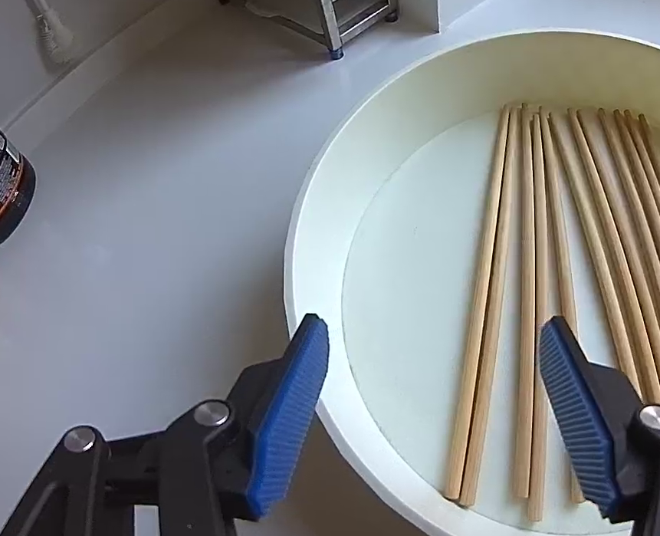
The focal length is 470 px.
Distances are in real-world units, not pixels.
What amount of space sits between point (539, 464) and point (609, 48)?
0.243 m

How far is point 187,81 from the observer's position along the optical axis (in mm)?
422

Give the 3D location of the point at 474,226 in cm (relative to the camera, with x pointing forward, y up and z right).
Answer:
(24.9, 2.2, 7.9)

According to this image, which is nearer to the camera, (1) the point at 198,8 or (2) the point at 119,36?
(2) the point at 119,36

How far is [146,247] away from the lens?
0.336 m

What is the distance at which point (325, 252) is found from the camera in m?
0.236

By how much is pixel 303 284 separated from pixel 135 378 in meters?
0.161

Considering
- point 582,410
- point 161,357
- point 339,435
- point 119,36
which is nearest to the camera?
point 582,410

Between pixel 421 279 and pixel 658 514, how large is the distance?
7.81 inches

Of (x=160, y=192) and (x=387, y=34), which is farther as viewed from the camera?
(x=387, y=34)

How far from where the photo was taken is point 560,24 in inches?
13.77

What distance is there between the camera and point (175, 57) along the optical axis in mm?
450

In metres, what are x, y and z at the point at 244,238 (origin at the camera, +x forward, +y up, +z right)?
(0.318, 0.019, -0.059)

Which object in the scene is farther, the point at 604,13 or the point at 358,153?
the point at 604,13

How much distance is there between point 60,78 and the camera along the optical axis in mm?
424

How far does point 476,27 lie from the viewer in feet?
1.202

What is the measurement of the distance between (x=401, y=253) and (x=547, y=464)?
134mm

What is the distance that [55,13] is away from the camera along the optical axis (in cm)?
36.9

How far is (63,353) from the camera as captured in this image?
0.312 metres

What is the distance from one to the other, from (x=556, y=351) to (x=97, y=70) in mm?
525

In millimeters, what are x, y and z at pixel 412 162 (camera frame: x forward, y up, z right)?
(279, 65, 50)

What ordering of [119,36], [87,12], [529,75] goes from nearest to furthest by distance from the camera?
[529,75] → [87,12] → [119,36]

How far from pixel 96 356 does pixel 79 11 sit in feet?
1.128
